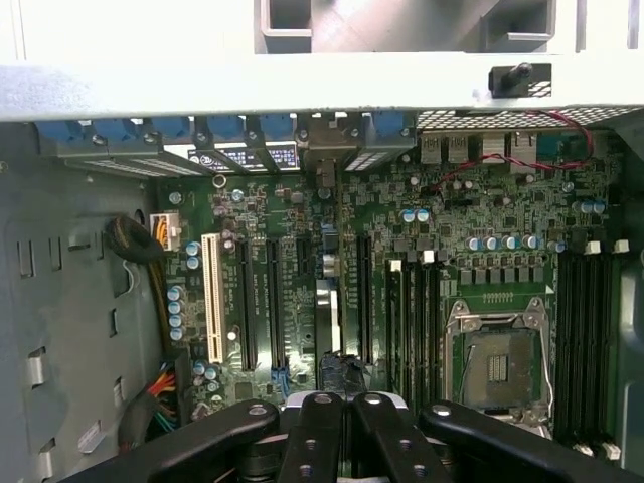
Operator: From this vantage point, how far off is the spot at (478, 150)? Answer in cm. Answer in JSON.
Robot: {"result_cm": 25.3}
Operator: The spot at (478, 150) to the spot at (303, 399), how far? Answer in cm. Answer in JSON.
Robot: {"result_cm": 20.6}
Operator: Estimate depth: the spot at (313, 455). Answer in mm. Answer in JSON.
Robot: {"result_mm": 79}
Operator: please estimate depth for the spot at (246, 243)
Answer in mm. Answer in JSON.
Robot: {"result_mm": 265}
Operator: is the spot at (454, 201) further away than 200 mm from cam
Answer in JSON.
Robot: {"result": true}
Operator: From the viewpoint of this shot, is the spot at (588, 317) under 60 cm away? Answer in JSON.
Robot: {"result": true}
